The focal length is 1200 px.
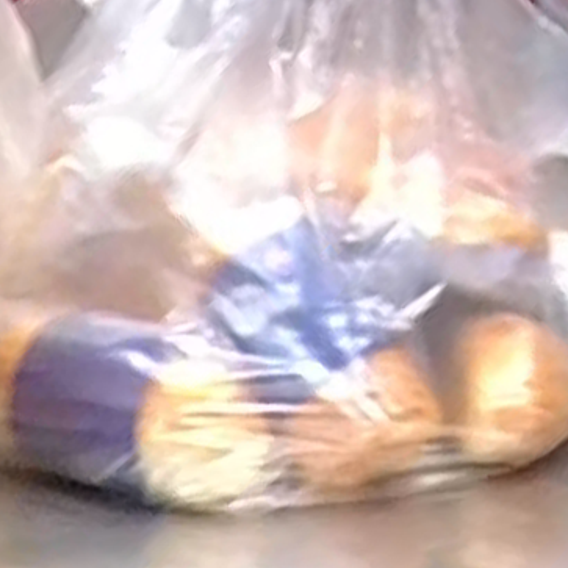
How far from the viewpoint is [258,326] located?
0.494m

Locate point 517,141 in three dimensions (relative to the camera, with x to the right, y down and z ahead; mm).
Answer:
(104, -63, 542)

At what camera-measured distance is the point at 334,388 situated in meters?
0.486

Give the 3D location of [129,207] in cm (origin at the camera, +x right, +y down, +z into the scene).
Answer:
(-6.5, -3.2, 50.1)

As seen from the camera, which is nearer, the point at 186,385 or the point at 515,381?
the point at 186,385

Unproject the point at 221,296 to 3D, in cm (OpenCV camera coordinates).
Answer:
(-2.6, 0.5, 49.1)

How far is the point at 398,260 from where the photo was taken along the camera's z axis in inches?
19.01

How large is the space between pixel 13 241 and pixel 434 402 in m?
0.194

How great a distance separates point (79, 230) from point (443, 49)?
17.4 centimetres

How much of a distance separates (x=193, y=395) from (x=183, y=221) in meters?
0.075

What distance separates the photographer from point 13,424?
49.1 centimetres

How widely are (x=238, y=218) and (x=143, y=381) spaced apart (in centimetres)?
7.5

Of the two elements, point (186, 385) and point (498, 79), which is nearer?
point (186, 385)

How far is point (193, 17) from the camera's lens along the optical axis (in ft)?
1.760

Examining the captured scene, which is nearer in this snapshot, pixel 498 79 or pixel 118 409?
pixel 118 409

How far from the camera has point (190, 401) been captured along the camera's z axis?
455 millimetres

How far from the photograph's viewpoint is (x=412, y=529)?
19.37 inches

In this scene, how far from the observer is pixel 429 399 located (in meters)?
0.494

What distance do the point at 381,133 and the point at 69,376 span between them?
0.161 meters

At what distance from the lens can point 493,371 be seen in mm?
527

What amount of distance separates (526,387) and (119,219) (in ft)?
0.612
